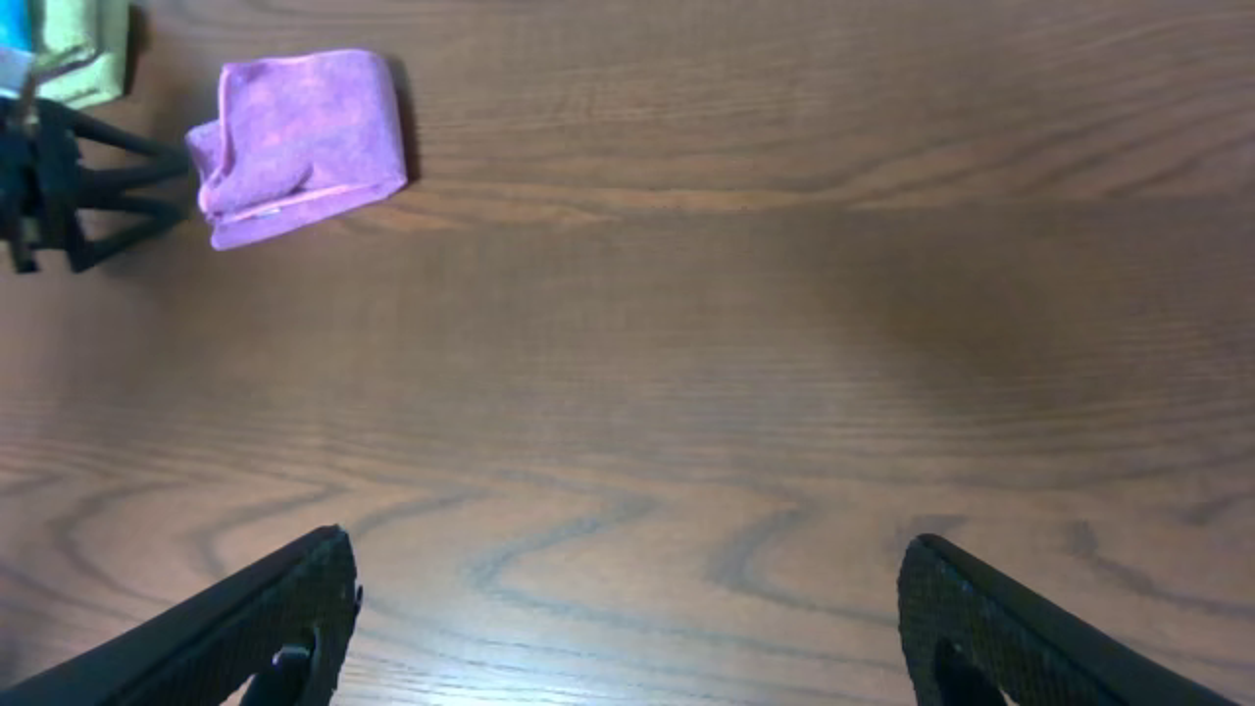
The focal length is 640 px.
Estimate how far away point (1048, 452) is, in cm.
32.3
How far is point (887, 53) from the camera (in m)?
0.415
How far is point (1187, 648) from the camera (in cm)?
28.7
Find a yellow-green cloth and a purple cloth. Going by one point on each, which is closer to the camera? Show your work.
Yellow-green cloth: pixel (67, 42), depth ≈ 52.3 cm
Purple cloth: pixel (299, 157), depth ≈ 43.3 cm
Comparison: 43.3 < 52.3
Closer to the camera: purple cloth
